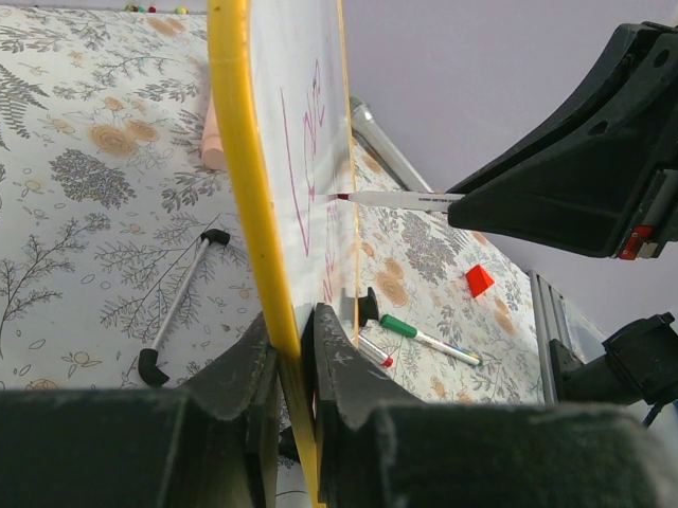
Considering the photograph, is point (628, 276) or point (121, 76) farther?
point (628, 276)

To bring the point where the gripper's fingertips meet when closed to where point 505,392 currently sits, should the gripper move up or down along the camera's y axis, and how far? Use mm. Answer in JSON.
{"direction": "down", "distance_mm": 133}

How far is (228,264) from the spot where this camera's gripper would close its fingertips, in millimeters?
231

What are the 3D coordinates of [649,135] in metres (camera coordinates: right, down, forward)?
(0.137, -0.052, 0.212)

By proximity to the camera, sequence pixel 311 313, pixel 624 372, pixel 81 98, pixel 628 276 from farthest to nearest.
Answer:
pixel 628 276
pixel 624 372
pixel 81 98
pixel 311 313

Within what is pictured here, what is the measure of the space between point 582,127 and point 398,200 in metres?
0.093

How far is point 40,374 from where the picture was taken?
0.223 metres

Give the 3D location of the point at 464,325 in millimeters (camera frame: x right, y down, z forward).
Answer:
(150, 86, 562)

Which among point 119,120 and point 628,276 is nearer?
point 119,120

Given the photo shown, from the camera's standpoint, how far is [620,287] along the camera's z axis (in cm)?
85.7

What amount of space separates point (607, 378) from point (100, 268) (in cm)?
56.8

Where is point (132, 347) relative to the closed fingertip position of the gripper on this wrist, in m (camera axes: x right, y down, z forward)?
(-0.111, 0.037, 0.117)

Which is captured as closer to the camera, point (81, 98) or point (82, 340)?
point (82, 340)

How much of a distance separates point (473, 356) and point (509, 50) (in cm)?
50.3

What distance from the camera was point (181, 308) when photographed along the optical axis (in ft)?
1.012

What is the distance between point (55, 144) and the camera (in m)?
0.331

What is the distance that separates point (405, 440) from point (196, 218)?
1.211ft

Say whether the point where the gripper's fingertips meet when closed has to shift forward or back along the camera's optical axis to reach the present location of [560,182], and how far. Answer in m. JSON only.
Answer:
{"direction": "forward", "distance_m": 0.084}

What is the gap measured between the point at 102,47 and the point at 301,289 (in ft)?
1.565

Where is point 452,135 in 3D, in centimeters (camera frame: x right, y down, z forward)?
(19.7, -20.6, 81.5)

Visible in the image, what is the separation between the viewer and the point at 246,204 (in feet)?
0.273

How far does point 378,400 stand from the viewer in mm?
74

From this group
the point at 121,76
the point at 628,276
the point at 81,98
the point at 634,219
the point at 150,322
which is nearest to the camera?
the point at 634,219

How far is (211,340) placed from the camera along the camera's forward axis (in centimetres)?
30.6

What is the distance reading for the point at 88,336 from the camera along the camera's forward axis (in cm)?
25.2

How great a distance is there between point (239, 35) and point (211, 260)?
0.299 m

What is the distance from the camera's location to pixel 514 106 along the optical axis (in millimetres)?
771
